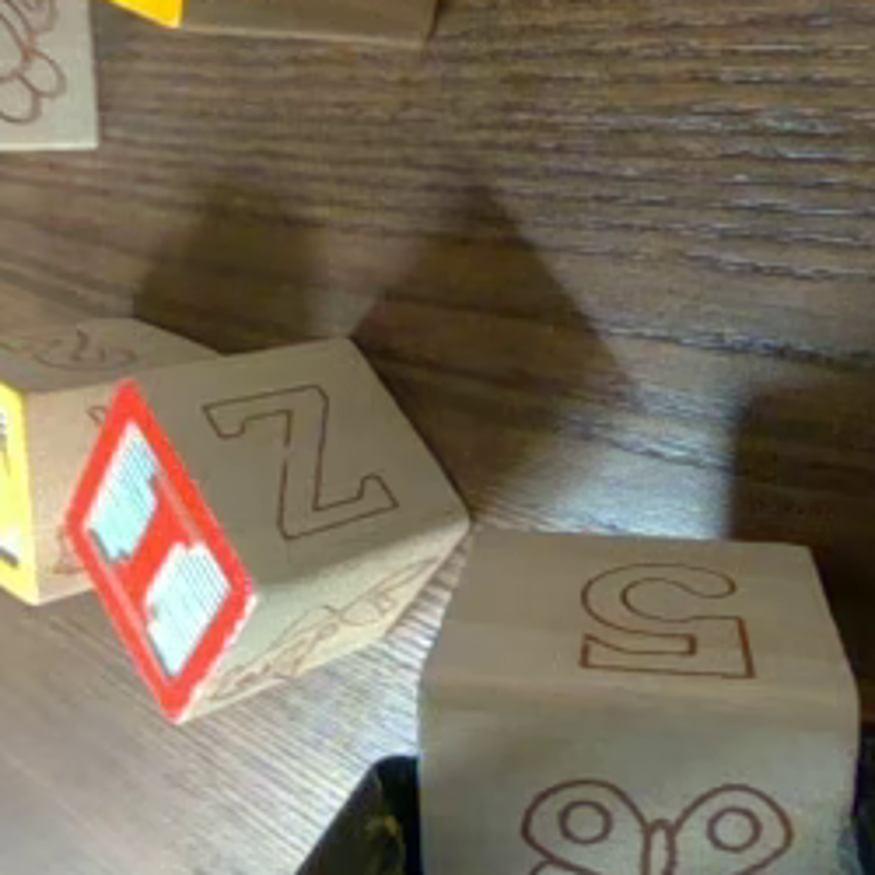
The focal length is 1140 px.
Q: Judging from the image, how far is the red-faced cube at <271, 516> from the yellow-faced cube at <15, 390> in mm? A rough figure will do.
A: My estimate is 46 mm.
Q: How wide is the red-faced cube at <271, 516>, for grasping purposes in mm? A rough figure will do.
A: I'd say 40 mm.
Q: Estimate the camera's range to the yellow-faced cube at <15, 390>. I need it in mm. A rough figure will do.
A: The camera is 140 mm from the yellow-faced cube at <15, 390>.
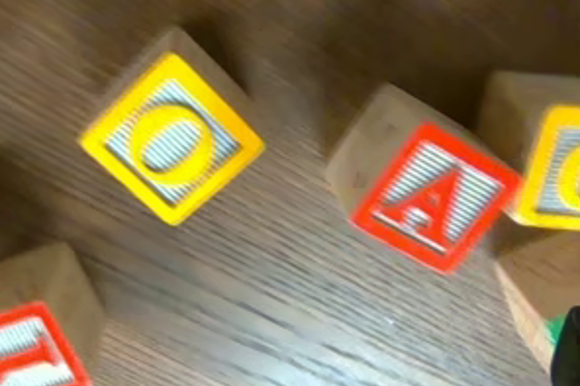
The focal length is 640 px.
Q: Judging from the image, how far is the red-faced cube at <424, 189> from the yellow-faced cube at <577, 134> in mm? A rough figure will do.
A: My estimate is 35 mm.
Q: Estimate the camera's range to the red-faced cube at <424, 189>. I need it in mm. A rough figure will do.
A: The camera is 145 mm from the red-faced cube at <424, 189>.
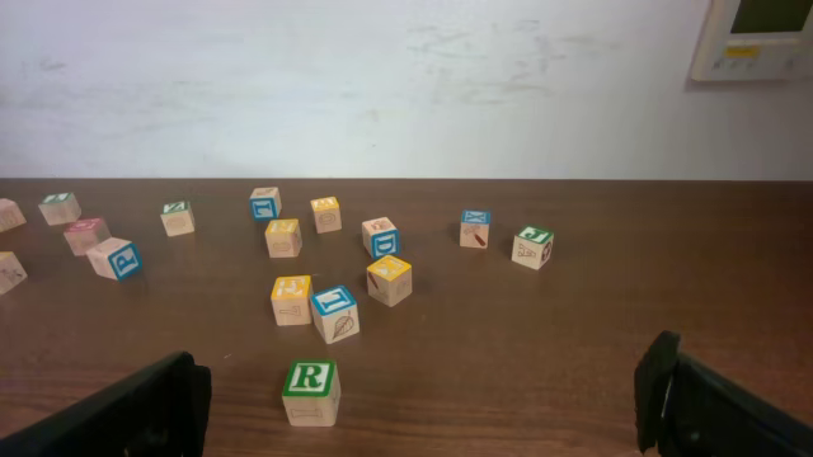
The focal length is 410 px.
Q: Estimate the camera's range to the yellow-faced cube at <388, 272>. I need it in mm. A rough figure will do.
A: The camera is 369 mm from the yellow-faced cube at <388, 272>.
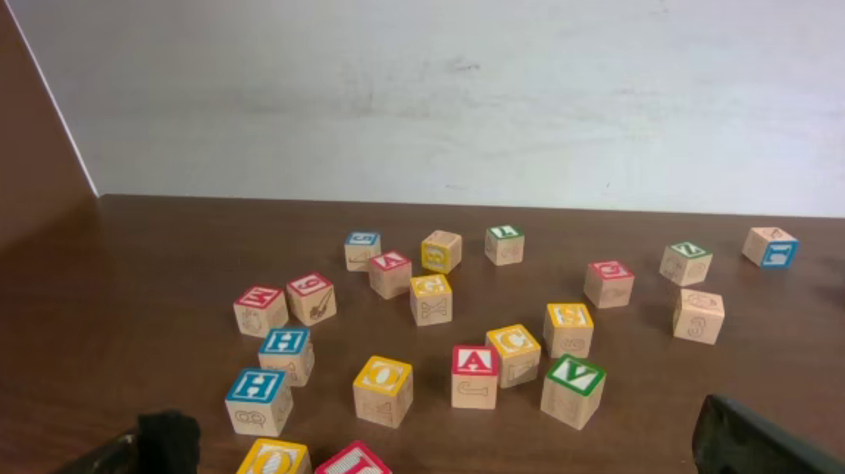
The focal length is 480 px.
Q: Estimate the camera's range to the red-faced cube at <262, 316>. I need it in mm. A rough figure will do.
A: The camera is 381 mm from the red-faced cube at <262, 316>.
